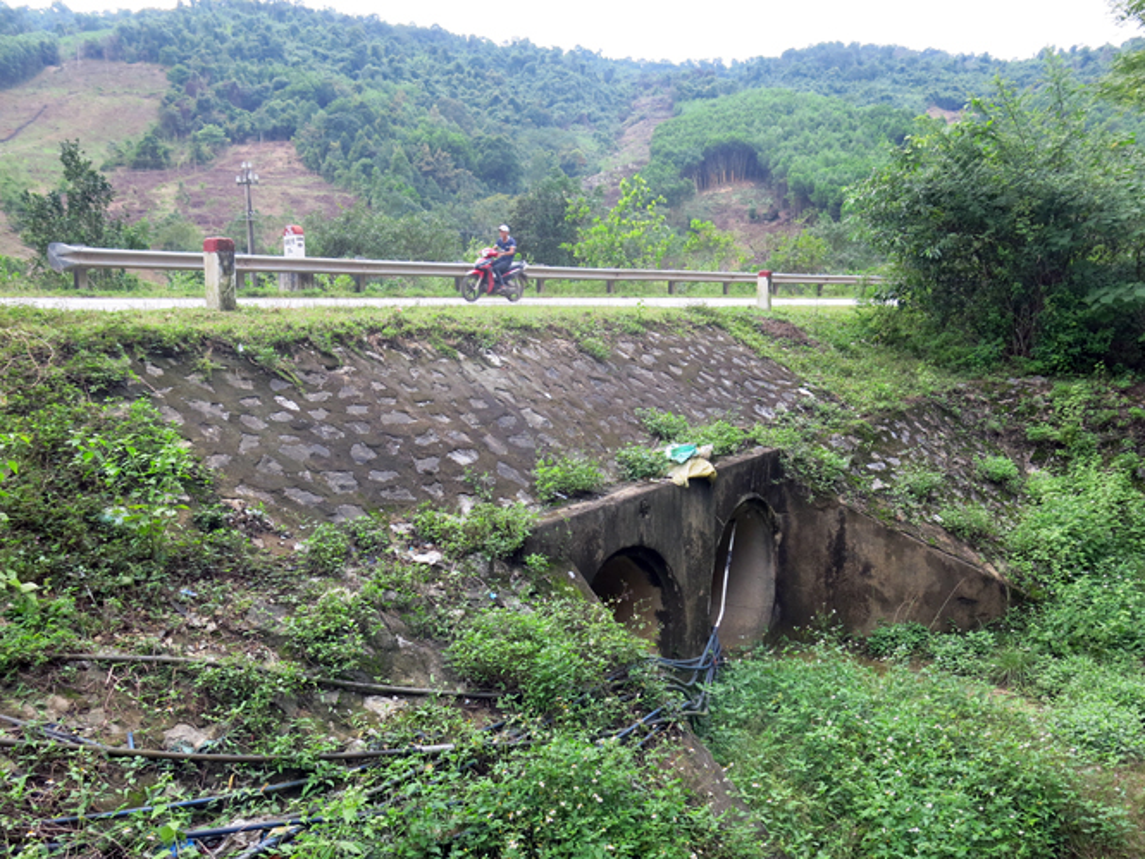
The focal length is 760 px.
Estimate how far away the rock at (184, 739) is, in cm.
352.1
